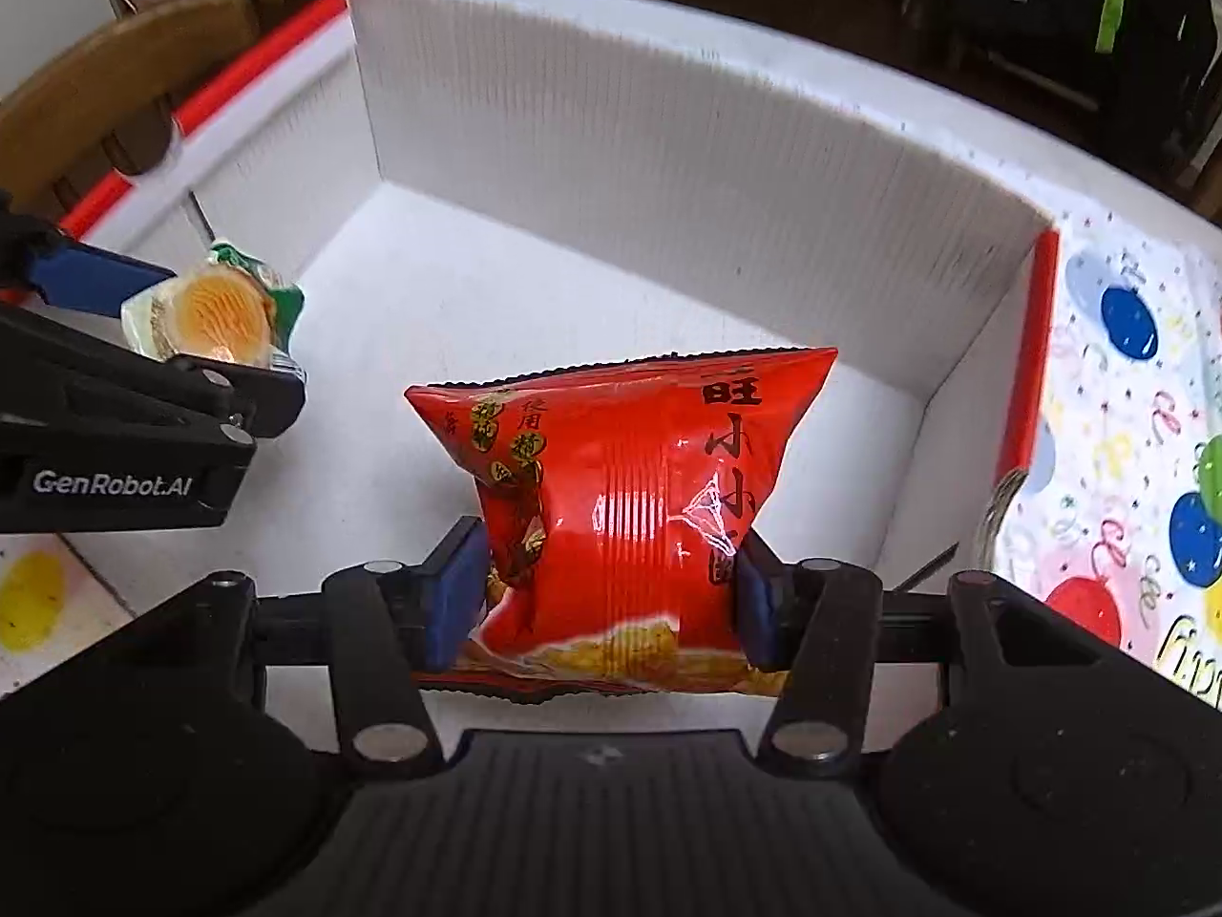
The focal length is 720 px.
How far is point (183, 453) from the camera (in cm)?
10.8
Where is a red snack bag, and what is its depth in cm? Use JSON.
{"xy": [621, 484], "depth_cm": 12.4}
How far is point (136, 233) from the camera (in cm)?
20.6
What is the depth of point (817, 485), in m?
0.258
